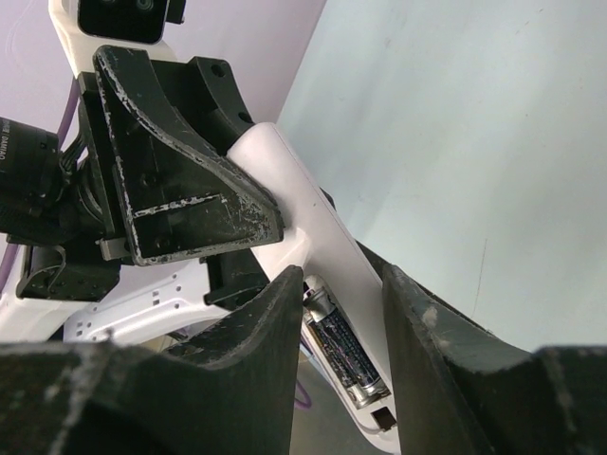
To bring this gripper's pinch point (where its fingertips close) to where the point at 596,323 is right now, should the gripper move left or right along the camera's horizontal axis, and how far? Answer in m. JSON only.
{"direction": "right", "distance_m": 0.209}

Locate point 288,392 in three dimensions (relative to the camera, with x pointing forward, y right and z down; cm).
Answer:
(9.5, -0.3, 3.8)

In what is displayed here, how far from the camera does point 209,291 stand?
0.426 metres

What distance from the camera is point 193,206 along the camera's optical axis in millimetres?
182

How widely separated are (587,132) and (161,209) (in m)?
0.334

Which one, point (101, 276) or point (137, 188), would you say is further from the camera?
point (101, 276)

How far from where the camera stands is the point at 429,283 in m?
0.411

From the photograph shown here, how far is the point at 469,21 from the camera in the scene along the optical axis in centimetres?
42.6

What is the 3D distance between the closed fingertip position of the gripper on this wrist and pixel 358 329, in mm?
21

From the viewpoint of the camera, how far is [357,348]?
15.1cm

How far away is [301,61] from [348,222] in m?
0.306

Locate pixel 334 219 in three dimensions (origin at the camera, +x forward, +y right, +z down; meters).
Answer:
(0.160, 0.013, -0.003)

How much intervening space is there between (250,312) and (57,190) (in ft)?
0.683

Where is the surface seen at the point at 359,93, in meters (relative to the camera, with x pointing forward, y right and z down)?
(0.541, 0.077, -0.180)

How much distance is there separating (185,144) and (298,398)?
0.427m

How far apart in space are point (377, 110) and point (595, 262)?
0.308 metres

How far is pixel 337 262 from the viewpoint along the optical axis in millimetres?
154

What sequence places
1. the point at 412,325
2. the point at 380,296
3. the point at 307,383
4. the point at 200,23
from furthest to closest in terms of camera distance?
the point at 200,23
the point at 307,383
the point at 380,296
the point at 412,325

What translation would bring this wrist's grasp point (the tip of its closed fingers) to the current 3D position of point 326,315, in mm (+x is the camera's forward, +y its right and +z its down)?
(6, -6, 15)

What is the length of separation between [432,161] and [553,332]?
0.686 ft

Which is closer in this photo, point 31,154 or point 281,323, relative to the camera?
point 281,323

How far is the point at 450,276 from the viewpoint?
39.2cm

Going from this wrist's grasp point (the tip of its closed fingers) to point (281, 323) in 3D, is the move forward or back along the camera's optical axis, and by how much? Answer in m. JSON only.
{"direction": "back", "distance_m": 0.057}

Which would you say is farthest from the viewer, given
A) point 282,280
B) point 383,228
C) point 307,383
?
point 307,383

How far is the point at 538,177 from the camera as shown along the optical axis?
0.341 meters

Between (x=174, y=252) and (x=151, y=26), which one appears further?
(x=151, y=26)

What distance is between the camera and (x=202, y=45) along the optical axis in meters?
0.639
